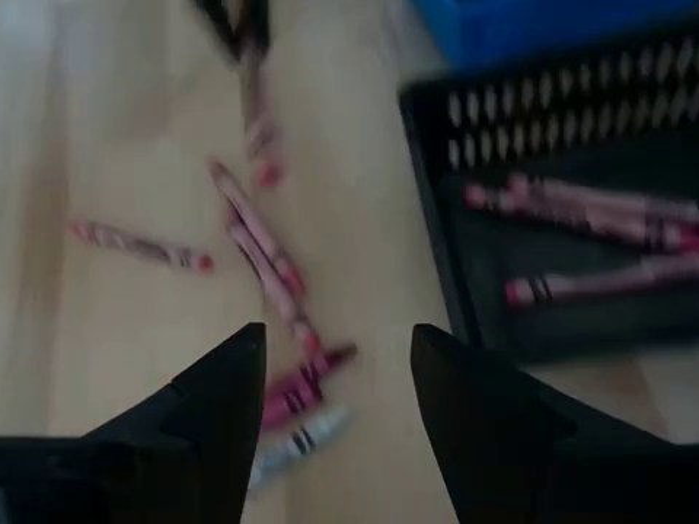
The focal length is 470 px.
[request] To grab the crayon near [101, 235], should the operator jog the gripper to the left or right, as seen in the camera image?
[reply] left
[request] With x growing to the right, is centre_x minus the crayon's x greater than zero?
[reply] yes
